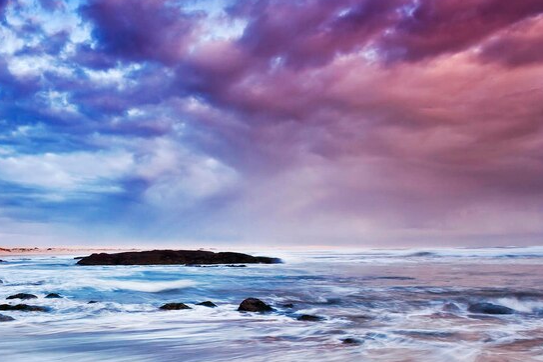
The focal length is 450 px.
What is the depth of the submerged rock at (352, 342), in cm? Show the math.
Opposite edges: (340, 341), (362, 342)
True size ≈ 32.4 cm
Size in pixels = √((362 − 340)² + (342 − 341)²) = 22 px
Distance from the camera = focal length × true size / size in pixels = 450 × 32.4 / 22 = 662.7 cm
